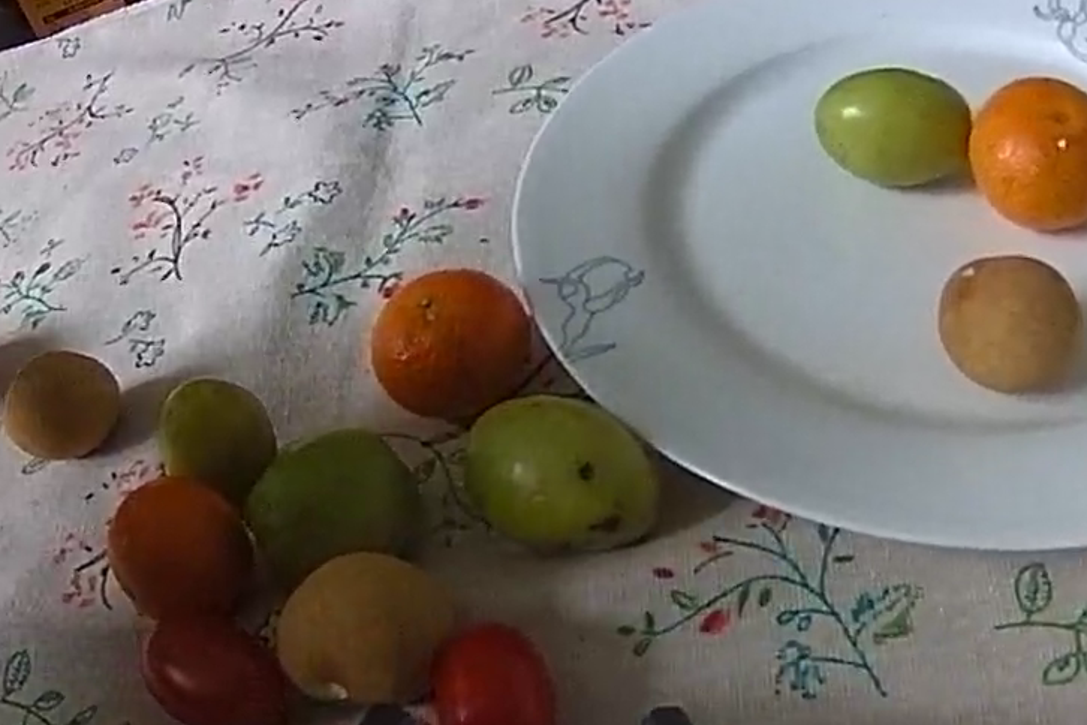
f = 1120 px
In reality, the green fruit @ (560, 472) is 0.036 metres wide.
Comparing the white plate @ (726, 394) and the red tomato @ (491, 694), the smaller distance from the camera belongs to the red tomato.
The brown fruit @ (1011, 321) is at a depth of 0.187 metres.
